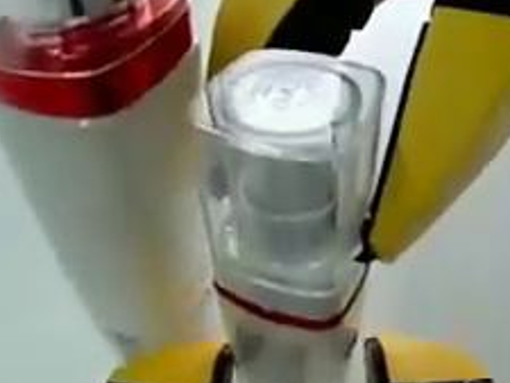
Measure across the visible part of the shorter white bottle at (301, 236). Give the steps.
Physical span ≈ 2.8 cm
Edge pixels: (206, 228), (362, 242)
Apparent span = sqrt((362 - 206)^2 + (242 - 228)^2) = 157 px
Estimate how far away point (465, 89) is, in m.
0.085
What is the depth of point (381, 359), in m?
0.096
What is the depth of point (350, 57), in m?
0.345
